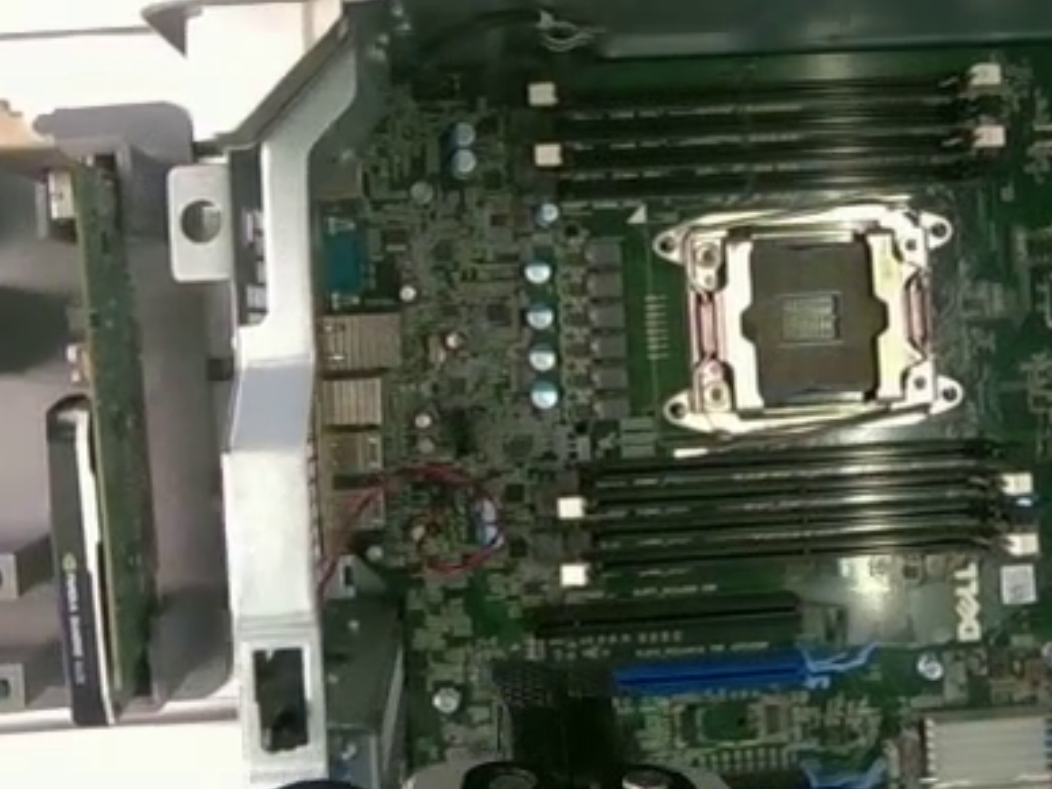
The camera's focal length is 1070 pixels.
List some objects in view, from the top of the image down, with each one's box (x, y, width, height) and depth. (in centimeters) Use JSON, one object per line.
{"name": "black cable", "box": [410, 5, 188, 63], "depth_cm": 31.6}
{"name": "blue plastic part", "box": [323, 218, 44, 81], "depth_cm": 35.5}
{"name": "blue plastic part", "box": [612, 645, 263, 51], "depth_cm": 35.5}

